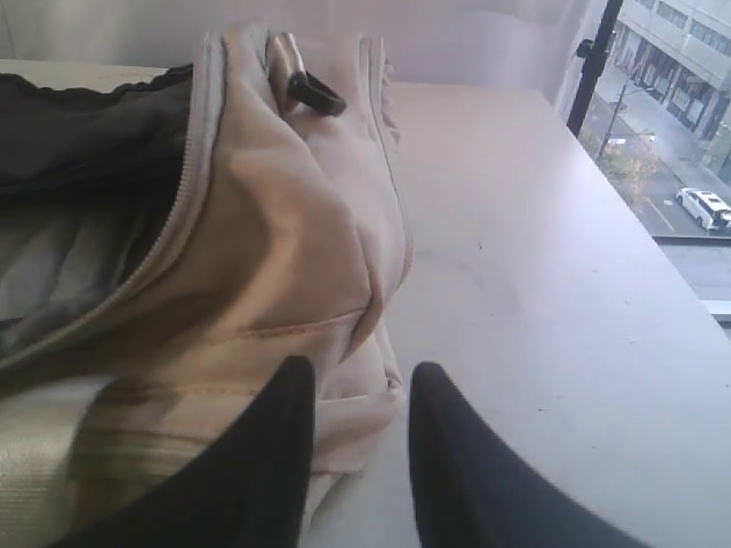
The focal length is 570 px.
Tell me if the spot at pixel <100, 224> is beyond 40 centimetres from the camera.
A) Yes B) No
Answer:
B) No
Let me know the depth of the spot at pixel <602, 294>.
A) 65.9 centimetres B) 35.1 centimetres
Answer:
B) 35.1 centimetres
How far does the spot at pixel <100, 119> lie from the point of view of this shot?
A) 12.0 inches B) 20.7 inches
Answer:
A) 12.0 inches
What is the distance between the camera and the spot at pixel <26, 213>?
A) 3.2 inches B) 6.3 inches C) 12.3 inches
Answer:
C) 12.3 inches
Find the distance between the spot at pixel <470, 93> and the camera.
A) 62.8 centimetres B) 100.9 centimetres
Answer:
A) 62.8 centimetres
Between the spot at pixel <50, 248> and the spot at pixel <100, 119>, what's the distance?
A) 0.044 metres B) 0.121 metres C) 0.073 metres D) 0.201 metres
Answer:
C) 0.073 metres
